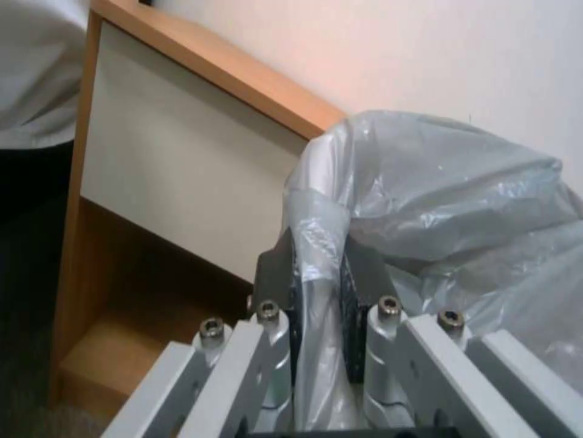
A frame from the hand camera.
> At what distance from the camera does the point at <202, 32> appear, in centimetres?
It's 46.9 cm away.
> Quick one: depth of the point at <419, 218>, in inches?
Its depth is about 6.8 in.
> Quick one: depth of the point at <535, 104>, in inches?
Depth: 23.7 in.
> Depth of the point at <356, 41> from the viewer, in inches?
Estimated at 22.6 in.
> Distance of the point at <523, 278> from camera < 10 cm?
No.
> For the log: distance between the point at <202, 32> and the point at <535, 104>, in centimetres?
Roughly 65.8 cm.
